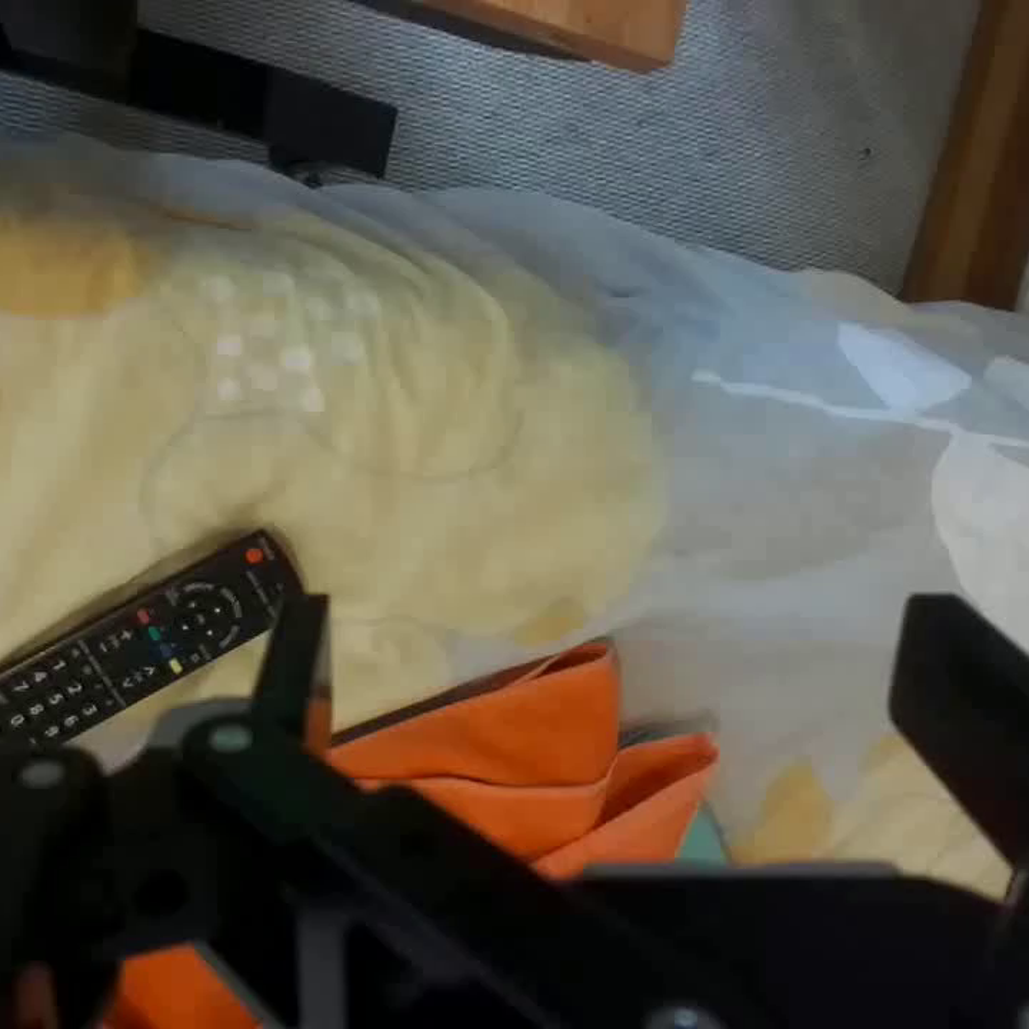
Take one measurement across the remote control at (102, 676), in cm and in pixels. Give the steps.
Physical size: about 4.9 cm
Edge pixels: (75, 626), (121, 710)
Size in pixels = sqrt((121 - 75)^2 + (710 - 626)^2) = 96 px
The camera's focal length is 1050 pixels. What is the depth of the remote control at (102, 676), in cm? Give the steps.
Distance = focal length * physical size / size in pixels = 1050 * 4.9 / 96 = 53.6 cm
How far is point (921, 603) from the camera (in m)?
0.15
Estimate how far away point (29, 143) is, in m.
0.52
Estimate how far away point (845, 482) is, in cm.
63.1
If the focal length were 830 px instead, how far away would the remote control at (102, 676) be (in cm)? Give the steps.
Distance = focal length * physical size / size in pixels = 830 * 4.9 / 96 = 42.4 cm
